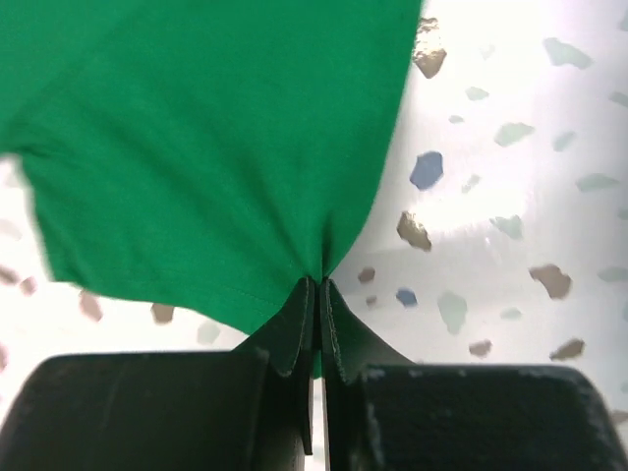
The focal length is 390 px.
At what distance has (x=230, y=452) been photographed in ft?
0.10

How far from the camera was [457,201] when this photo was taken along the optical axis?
15.7 cm

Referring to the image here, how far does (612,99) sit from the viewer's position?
0.455 ft

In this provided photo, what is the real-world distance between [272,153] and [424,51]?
6.9 cm

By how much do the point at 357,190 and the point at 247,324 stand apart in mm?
82

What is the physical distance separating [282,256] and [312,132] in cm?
5.4

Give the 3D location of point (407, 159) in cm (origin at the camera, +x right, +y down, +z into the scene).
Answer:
(3.7, -3.0, 15.5)

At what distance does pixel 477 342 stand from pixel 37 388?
0.17 m

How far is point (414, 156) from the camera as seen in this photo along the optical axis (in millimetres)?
154

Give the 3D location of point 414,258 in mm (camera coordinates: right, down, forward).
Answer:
(43, 10, 166)

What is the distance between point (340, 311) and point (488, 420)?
0.258 ft

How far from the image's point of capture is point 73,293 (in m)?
0.20

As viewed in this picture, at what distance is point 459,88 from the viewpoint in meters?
0.14

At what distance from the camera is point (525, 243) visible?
158 mm

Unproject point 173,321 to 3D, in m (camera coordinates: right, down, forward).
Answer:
(-0.070, 0.043, 0.192)

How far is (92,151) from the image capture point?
169mm

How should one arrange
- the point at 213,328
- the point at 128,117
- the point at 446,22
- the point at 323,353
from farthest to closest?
the point at 213,328 → the point at 128,117 → the point at 446,22 → the point at 323,353

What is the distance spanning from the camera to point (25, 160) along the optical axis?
17.6 cm

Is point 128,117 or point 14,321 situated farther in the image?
point 14,321

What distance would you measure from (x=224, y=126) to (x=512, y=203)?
12.1 centimetres

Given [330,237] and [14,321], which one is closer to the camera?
[330,237]

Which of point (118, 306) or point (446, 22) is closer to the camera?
point (446, 22)

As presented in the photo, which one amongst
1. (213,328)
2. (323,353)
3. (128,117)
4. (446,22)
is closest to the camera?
(323,353)
